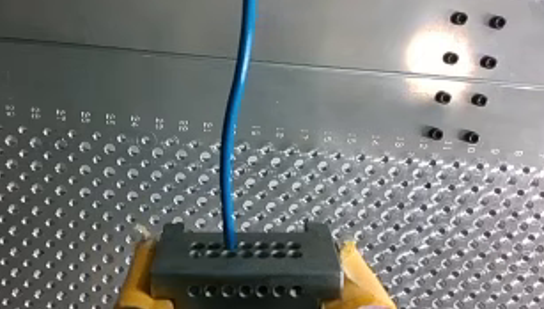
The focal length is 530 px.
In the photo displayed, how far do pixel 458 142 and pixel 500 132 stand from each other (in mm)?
35

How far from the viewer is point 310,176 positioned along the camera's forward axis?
45.9 cm

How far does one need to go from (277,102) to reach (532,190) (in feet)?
0.76

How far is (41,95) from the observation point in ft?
1.39

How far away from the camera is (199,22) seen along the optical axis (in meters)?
0.42

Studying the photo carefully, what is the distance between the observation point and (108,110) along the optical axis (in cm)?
42.9

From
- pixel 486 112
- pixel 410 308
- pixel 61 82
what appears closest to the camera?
pixel 61 82

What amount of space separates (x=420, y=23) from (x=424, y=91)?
0.05 metres

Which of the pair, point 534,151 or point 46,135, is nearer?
point 46,135

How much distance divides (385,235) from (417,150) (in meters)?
0.08

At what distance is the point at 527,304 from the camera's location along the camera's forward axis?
50.0 centimetres

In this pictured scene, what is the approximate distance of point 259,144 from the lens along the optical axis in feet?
1.46

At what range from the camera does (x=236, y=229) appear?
0.45 metres

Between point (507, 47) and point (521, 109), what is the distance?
52 mm

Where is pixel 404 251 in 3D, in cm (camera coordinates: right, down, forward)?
(11.7, 8.6, 47.8)

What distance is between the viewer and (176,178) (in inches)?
17.62

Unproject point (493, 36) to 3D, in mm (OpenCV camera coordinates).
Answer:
(172, -91, 436)

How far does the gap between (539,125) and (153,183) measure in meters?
0.32

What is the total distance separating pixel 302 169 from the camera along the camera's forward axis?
0.45 meters

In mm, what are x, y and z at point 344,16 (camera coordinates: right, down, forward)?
(56, -106, 425)

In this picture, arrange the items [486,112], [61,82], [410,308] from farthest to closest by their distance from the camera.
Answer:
[410,308], [486,112], [61,82]

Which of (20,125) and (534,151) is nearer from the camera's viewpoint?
(20,125)

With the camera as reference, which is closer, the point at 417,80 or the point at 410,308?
the point at 417,80
